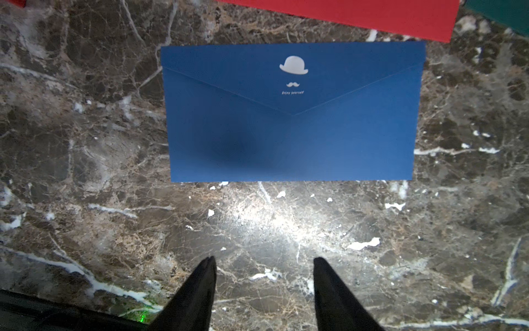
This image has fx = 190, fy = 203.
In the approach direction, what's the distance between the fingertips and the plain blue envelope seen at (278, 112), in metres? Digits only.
0.101

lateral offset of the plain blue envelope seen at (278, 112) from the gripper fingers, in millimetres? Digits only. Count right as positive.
+16

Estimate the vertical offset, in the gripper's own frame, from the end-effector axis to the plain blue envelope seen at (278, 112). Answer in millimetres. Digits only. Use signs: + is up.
+50

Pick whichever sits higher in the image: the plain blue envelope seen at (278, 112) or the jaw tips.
the plain blue envelope seen at (278, 112)

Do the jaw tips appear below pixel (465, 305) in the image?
no

